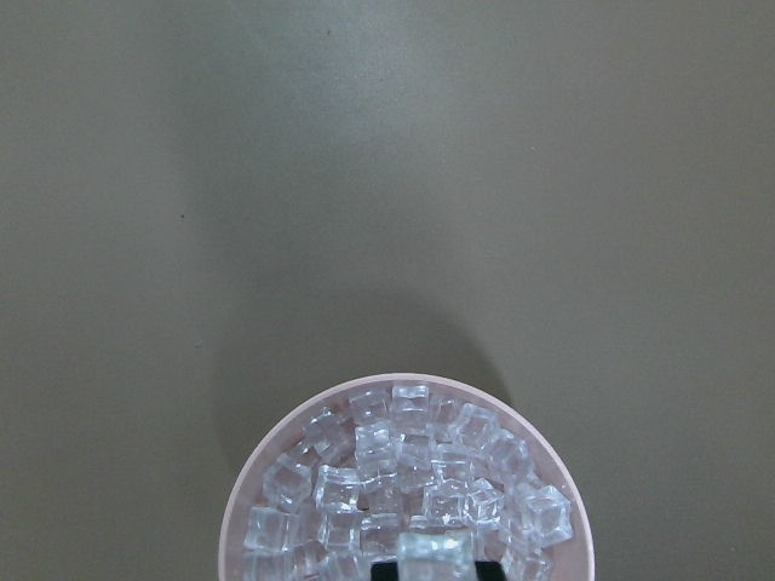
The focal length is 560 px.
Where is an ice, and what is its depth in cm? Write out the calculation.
Pixel: (337, 489)
Edges: (315, 486), (358, 492)
Size in pixels = sqrt((358 - 315)^2 + (492 - 486)^2) = 43 px
Real size ≈ 2.7 cm
Depth = focal length * real size / size in pixels = 560 * 2.7 / 43 = 35.2 cm
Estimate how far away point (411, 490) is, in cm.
34.6
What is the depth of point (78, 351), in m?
0.41
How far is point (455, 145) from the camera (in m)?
0.41
